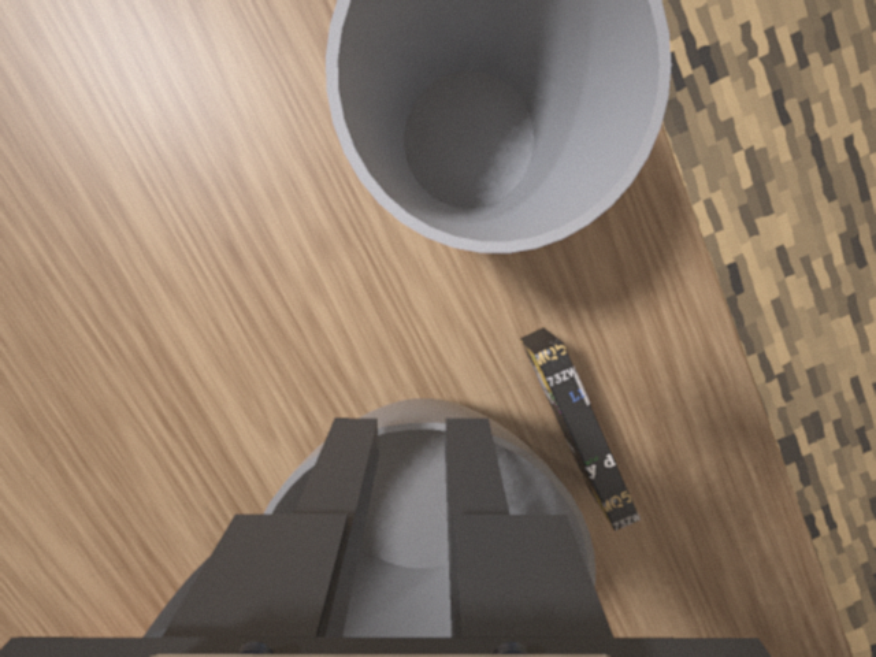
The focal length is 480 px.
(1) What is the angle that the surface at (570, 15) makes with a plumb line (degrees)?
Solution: 9 degrees
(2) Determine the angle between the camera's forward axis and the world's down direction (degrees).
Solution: 11 degrees
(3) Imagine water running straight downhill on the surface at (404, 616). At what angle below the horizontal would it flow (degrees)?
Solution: 75 degrees
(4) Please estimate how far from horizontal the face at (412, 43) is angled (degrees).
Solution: 81 degrees
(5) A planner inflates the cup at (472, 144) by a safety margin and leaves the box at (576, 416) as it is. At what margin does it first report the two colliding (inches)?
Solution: 2 inches
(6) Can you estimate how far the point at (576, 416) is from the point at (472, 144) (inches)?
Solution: 5 inches
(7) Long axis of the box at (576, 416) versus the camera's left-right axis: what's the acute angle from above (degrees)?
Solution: 64 degrees
